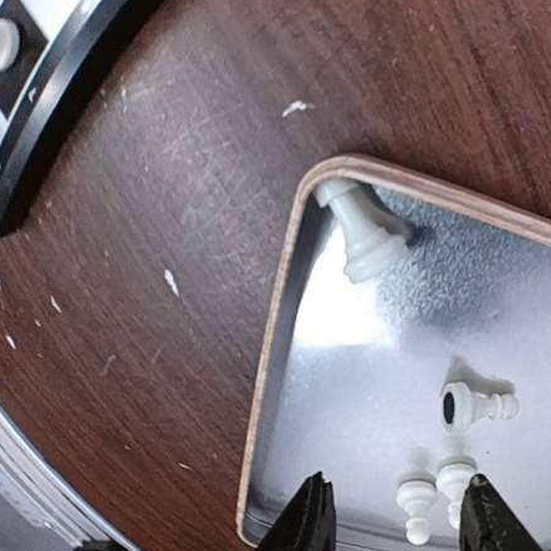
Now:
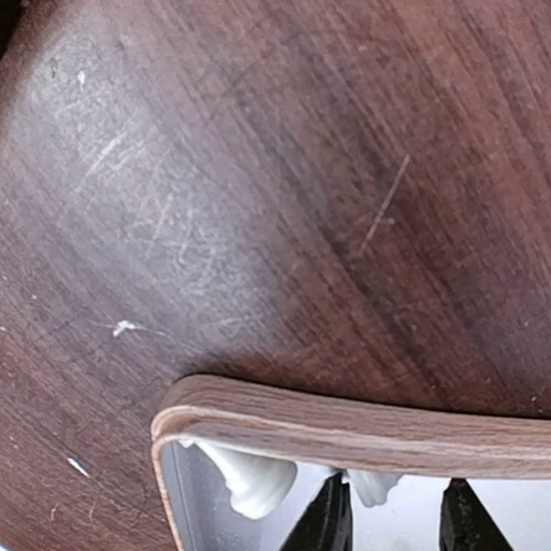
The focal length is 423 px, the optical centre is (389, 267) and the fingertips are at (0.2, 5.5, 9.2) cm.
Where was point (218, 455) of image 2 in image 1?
[345, 214]
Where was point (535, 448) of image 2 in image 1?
out of view
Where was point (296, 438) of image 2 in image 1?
[430, 191]
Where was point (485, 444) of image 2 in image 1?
out of view
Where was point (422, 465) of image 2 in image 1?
[525, 227]
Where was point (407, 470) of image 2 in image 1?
[513, 226]
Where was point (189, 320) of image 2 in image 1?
[358, 103]
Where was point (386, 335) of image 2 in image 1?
[502, 132]
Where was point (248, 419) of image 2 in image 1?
[393, 172]
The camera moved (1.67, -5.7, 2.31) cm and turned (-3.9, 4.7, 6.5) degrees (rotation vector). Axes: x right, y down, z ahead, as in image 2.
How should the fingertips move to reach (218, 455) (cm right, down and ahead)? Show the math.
In image 1: (345, 214)
Lens distortion: too large to triangulate
Depth by eye ≈ 7.5 cm
Right of the camera ≈ -3.5 cm
Down from the camera ≈ 3.8 cm
From the fingertips = (right, down, depth) − fingertips = (-3.5, 3.8, 7.5) − (0.2, 5.5, 9.2) = (-3.7, -1.7, -1.7) cm
Between the fingers? no
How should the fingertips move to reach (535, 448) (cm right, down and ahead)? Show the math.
In image 1: out of view, so can't triangulate
Depth by eye ≈ 8.2 cm
Right of the camera ≈ 3.2 cm
Down from the camera ≈ 3.9 cm
From the fingertips = (right, down, depth) − fingertips = (3.2, 3.9, 8.2) − (0.2, 5.5, 9.2) = (3.0, -1.6, -1.0) cm
Between the fingers? maybe
